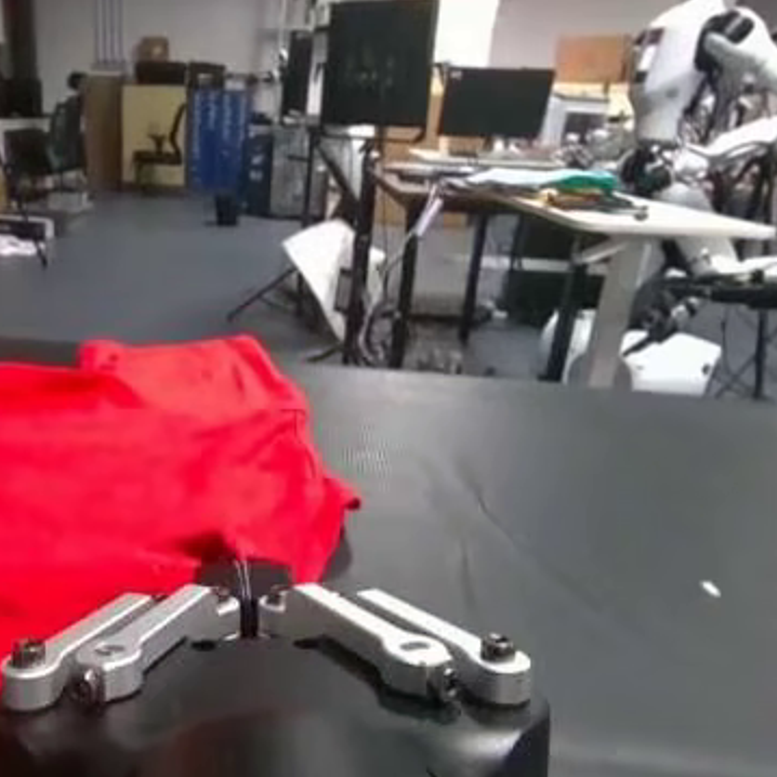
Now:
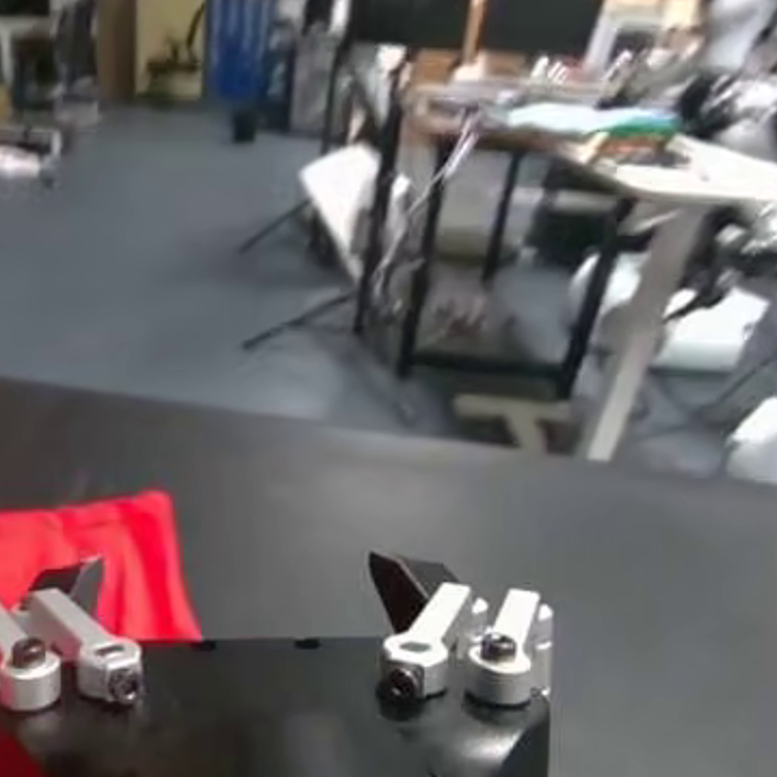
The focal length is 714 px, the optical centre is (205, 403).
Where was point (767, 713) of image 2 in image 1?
[661, 505]
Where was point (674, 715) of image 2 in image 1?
[594, 507]
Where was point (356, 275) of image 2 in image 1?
[339, 332]
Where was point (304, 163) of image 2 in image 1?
[285, 236]
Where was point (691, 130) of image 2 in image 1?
[631, 191]
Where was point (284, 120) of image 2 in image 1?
[265, 204]
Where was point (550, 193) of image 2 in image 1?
[515, 260]
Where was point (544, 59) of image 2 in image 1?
[500, 143]
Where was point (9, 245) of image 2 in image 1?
[8, 318]
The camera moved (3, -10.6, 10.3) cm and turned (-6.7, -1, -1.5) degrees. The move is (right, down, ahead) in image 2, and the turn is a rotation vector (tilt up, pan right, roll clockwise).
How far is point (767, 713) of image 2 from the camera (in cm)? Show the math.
Match in image 1: (661, 505)
Lens distortion: small
Without the rotation = (661, 505) rotated by (6.7, 1, 1.5) degrees = (672, 434)
Shift in y = 434 - 713 = -279 px
Pixels from centre = 434 - 403 = 31 px
Depth = (focal length × move down - pixels from centre × move ahead) / shift = (714 × (-10.6) - 31 × 10.3) / (-279) = (-7568.4 - 319.3) / (-279) = -7887.7 / (-279) = 28.3 cm
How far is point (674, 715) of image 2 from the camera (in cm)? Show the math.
Match in image 1: (594, 507)
Lens distortion: small
Without the rotation = (594, 507) rotated by (6.7, 1, 1.5) degrees = (604, 434)
Shift in y = 434 - 715 = -281 px
Pixels from centre = 434 - 403 = 31 px
Depth = (focal length × move down - pixels from centre × move ahead) / shift = (714 × (-10.6) - 31 × 10.3) / (-281) = (-7568.4 - 319.3) / (-281) = -7887.7 / (-281) = 28.1 cm
